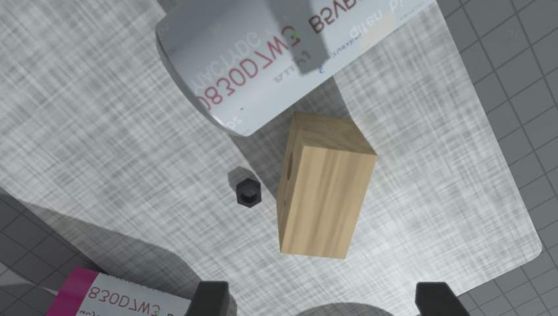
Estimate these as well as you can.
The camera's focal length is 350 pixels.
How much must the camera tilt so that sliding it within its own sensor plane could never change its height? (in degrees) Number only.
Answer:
26
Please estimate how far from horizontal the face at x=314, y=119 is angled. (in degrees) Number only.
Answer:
90
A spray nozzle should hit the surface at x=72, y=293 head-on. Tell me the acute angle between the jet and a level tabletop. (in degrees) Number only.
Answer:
12
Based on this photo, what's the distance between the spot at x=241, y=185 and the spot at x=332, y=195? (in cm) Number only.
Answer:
7
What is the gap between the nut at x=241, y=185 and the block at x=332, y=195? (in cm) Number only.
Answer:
1
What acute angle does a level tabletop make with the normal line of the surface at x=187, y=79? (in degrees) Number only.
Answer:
73
